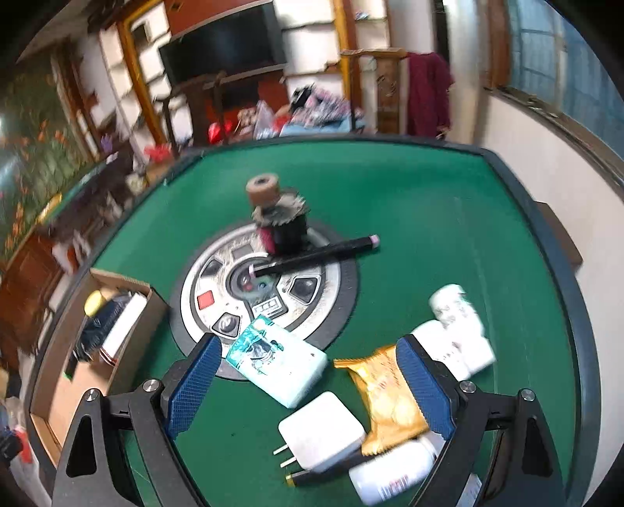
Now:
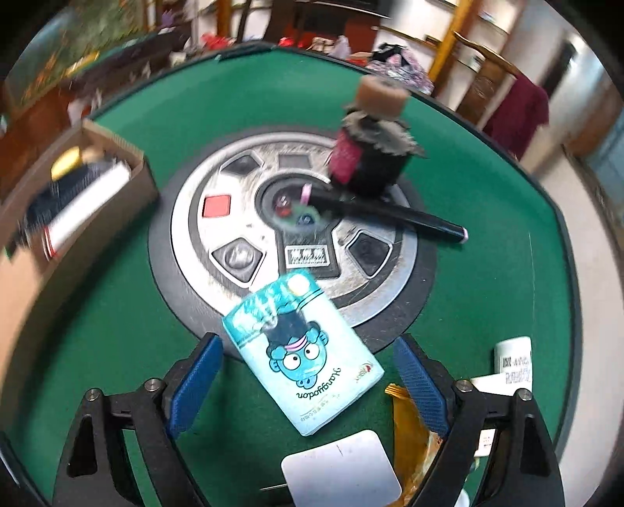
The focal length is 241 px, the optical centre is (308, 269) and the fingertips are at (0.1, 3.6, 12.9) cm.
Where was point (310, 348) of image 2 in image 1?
[275, 355]
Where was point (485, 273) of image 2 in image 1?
[408, 255]
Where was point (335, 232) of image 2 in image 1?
[279, 285]
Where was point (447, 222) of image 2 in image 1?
[356, 240]
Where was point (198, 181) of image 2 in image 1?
[189, 289]
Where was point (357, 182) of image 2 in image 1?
[279, 248]
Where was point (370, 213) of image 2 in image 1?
[298, 263]
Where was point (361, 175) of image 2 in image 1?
[278, 244]
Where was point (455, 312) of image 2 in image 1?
[384, 296]
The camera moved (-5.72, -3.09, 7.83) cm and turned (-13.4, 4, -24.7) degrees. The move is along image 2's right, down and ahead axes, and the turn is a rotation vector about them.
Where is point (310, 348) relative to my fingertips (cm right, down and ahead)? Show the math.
Match in image 1: (275, 355)
Lens distortion: small
With the camera's turn undone = (275, 355) rotated by (13.4, -4, 24.7) degrees = (240, 274)
Disparity in y = 274 - 348 = -74 px
Pixels from centre = 274 - 269 = 5 px
Depth = (focal length × move down - pixels from centre × move ahead) / disparity = (241 × (-3.09) - 5 × 7.83) / (-74) = (-744.69 - 39.15) / (-74) = -783.84 / (-74) = 10.6 cm
Right of the camera = (x - centre x) × depth / focal length = (310 - 308) × 10.6 / 241 = 0.1 cm
Down from the camera = (y - centre y) × depth / focal length = (348 - 269) × 10.6 / 241 = 3.5 cm
From the fingertips = (right, down, depth) - fingertips = (0.1, 3.5, 10.6) - (0.1, 3.6, 12.9) = (0.0, -0.1, -2.3) cm
If I closed now, would that point be between the fingertips? yes
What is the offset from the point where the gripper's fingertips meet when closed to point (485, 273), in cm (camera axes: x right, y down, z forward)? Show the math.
Match in image 1: (408, 255)
Lens distortion: too large to triangulate
Depth ≈ 17.3 cm
Right of the camera ≈ 16.0 cm
Down from the camera ≈ 0.3 cm
From the fingertips = (right, down, depth) - fingertips = (16.0, 0.3, 17.3) - (0.1, 3.6, 12.9) = (15.9, -3.3, 4.4) cm
If I closed now, would that point be between the fingertips? no
